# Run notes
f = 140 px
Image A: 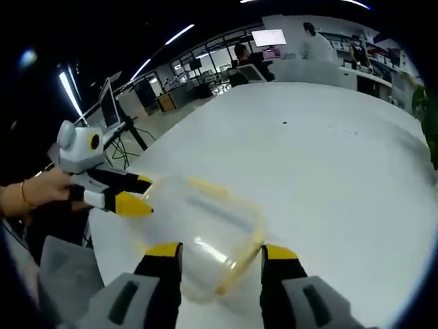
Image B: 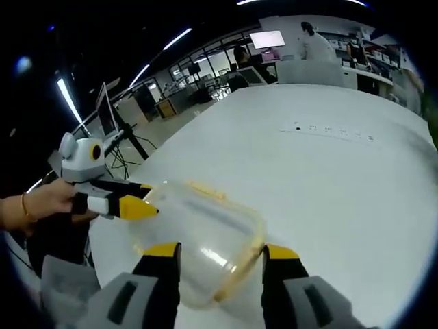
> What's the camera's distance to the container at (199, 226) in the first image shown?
7.7 in, roughly.
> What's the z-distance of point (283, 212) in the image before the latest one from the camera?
Looks like 7.5 in.
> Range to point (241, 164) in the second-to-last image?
I'd estimate 11.5 in.
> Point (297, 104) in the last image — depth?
Around 17.0 in.
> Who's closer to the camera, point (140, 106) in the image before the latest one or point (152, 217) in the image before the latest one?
Point (152, 217) in the image before the latest one is in front.
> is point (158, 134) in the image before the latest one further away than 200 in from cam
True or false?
false
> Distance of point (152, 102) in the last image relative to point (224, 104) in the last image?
approx 222.3 in
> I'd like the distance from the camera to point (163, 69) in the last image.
174.3 in from the camera.
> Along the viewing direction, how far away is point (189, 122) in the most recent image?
Looks like 25.6 in.
